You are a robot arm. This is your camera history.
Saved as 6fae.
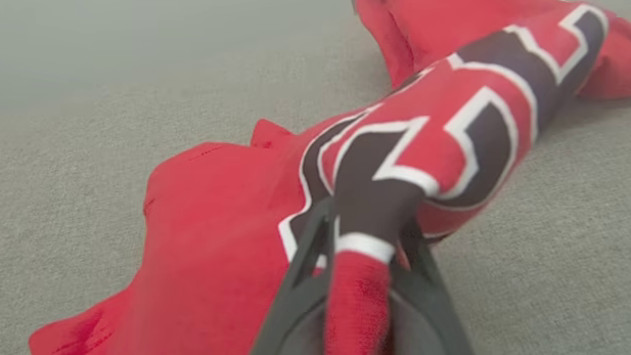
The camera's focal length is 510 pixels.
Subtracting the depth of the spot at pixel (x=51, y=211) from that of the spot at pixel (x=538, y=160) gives -0.08 m.
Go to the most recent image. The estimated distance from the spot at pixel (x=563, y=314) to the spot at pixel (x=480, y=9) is 0.17 m.
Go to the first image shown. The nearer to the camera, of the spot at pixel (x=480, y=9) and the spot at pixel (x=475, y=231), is the spot at pixel (x=475, y=231).
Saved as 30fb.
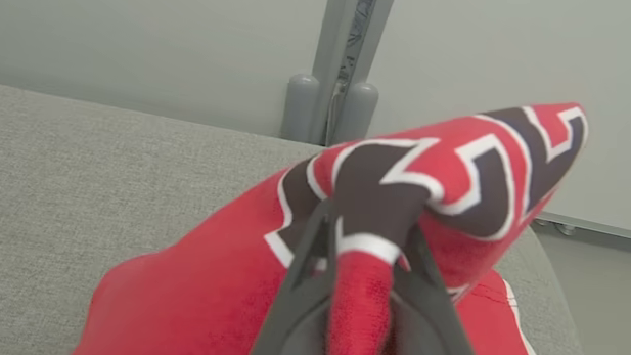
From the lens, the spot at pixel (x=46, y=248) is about 0.27 m away.
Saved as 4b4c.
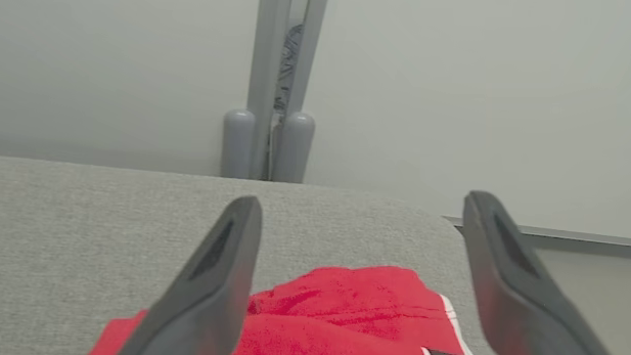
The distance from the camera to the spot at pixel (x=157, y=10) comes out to 0.51 m.
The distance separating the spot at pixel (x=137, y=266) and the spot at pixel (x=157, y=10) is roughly 0.31 m.
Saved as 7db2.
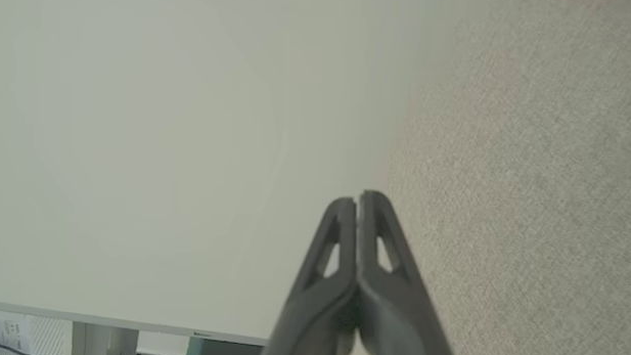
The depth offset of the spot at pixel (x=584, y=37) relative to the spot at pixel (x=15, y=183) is -0.64 m.
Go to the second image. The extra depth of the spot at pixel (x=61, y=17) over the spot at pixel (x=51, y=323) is 0.32 m.
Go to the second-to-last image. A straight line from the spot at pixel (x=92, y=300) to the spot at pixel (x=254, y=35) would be 0.34 m long.
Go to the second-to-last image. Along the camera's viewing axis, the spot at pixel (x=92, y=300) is 0.29 m out.
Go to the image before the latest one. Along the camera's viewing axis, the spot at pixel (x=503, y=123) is 0.58 m out.
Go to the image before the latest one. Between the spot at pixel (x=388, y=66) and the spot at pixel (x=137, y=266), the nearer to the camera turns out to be the spot at pixel (x=137, y=266).
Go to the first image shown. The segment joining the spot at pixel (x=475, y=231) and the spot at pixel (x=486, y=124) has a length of 0.15 m.
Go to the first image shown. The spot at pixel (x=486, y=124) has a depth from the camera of 0.08 m.
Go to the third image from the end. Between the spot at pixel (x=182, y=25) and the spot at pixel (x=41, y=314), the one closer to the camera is the spot at pixel (x=41, y=314).
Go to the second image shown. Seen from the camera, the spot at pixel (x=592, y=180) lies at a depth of 0.61 m.
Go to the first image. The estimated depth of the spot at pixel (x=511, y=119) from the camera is 0.09 m.
